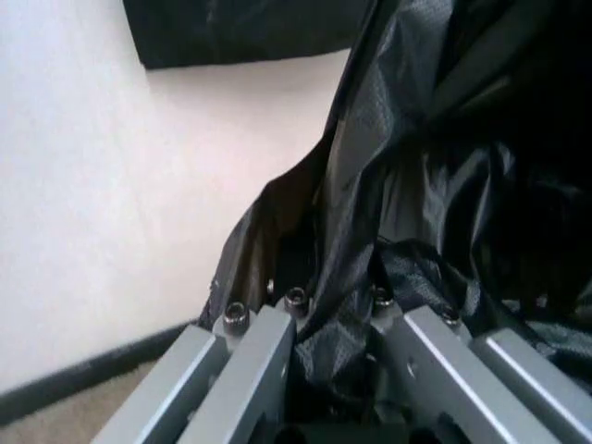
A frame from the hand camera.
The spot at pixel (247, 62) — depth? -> around 35.0 centimeters
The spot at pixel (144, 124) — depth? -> around 36.6 centimeters
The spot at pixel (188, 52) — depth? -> around 32.9 centimeters
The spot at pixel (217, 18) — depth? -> around 31.5 centimeters
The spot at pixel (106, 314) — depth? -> around 48.3 centimeters
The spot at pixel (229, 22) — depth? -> around 31.9 centimeters
